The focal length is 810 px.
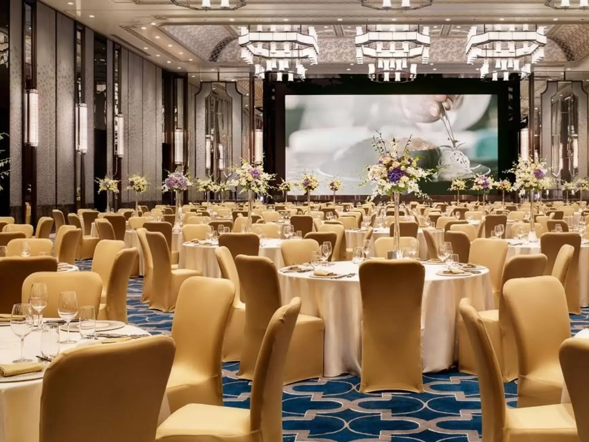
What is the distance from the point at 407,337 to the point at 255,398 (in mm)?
2279

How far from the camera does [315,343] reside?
5.56 m

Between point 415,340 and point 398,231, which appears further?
point 398,231

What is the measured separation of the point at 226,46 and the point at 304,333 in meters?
19.0

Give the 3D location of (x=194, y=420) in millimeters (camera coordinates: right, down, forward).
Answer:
(-375, 759, 3166)

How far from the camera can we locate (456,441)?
13.9ft

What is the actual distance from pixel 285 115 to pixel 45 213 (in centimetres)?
1064

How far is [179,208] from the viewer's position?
478 inches

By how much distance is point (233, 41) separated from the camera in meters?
23.1

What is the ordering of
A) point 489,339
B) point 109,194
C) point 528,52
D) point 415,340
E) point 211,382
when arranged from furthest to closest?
point 109,194
point 528,52
point 415,340
point 211,382
point 489,339

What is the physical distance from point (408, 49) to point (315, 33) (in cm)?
198

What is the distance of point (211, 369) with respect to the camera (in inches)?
151

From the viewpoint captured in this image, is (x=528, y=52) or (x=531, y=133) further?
(x=531, y=133)

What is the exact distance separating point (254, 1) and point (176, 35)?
5289 mm

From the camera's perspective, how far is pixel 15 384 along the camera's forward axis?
257 cm

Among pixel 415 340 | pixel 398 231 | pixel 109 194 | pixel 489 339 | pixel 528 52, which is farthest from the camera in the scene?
pixel 109 194

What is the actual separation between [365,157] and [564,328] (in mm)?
21783

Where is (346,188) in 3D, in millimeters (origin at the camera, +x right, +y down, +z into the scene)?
(1670, -1031, 25804)

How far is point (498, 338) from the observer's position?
5.34 meters

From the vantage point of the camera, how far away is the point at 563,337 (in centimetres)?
382

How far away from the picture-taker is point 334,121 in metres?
25.6

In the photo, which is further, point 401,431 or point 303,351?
point 303,351

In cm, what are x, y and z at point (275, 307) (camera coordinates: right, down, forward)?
(-11, 54, 518)
